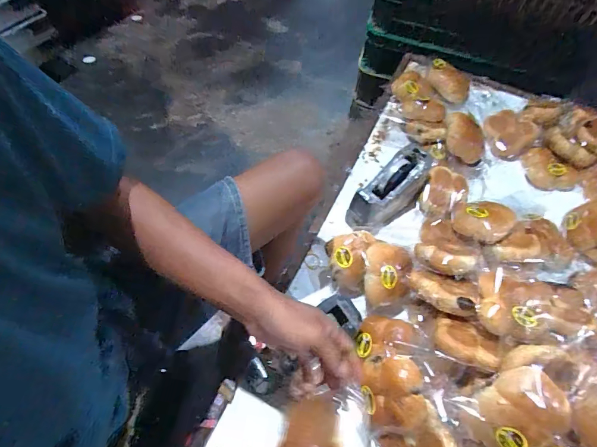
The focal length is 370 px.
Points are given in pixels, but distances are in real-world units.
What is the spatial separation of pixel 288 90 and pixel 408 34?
0.45 m

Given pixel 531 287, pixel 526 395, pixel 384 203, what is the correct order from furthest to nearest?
pixel 384 203 > pixel 531 287 > pixel 526 395

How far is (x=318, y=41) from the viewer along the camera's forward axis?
1434 millimetres

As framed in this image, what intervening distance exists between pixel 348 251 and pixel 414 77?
58.4 cm

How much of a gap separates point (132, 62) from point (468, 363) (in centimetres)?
137.9

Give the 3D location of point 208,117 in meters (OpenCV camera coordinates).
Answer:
(-0.297, -0.350, 1.210)

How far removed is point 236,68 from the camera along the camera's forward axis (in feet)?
4.42

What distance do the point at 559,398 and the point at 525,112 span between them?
2.162 ft

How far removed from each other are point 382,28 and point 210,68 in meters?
0.63

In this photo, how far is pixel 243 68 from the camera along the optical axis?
135.5 centimetres

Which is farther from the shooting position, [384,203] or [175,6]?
[175,6]

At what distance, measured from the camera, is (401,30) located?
1.04 metres

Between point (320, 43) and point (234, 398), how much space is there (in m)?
1.30

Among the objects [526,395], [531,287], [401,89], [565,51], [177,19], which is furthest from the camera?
[177,19]

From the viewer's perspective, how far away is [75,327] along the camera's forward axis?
434mm

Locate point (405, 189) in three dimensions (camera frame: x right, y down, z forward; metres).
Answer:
(0.224, -0.072, 0.769)

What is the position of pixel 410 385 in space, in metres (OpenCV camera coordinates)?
(0.160, 0.231, 0.523)

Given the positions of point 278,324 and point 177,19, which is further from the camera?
point 177,19

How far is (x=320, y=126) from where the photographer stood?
1.22m

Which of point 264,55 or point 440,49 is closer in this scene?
point 440,49

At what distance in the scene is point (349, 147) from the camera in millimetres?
1117

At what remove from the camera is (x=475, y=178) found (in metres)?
0.84

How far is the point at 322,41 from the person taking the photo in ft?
4.73
